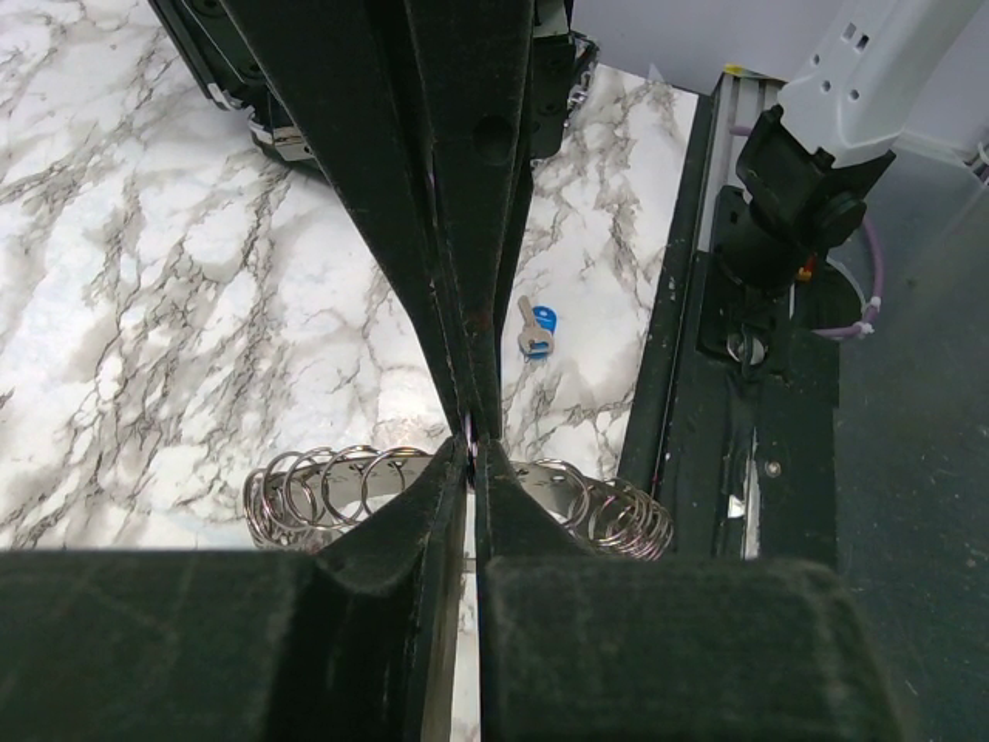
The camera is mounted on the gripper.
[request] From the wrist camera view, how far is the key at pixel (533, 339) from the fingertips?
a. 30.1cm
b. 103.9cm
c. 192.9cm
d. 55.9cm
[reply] a
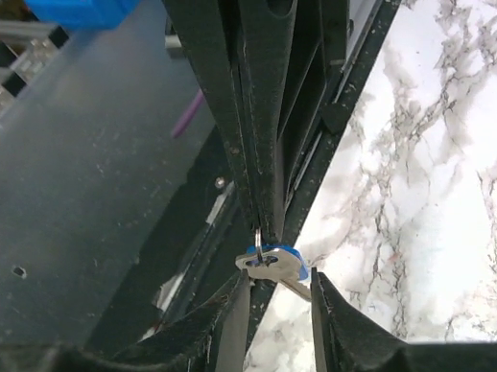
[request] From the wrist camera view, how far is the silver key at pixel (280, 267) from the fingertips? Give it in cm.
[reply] 0.6cm
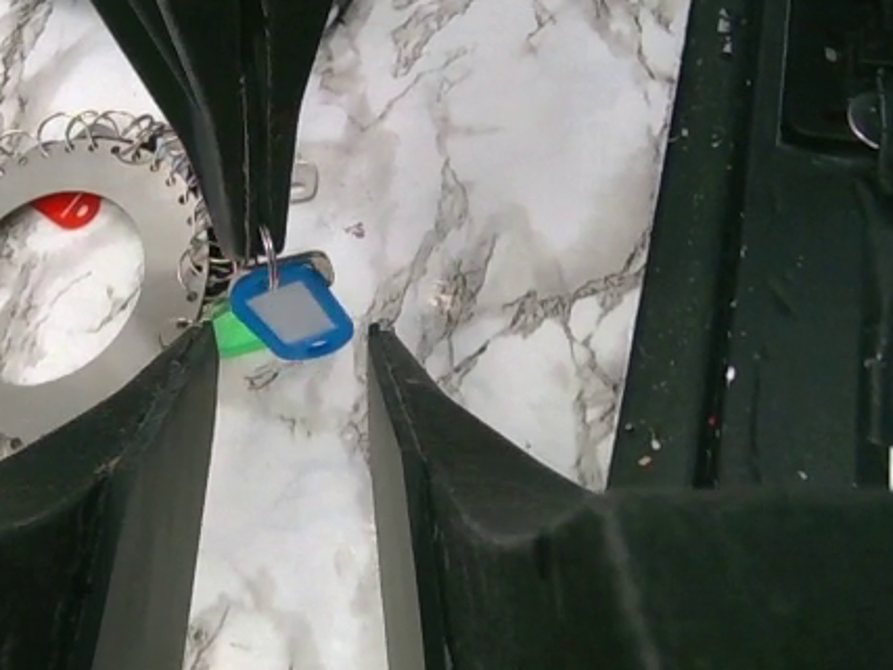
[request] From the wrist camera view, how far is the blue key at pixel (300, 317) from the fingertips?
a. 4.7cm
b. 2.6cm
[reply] a
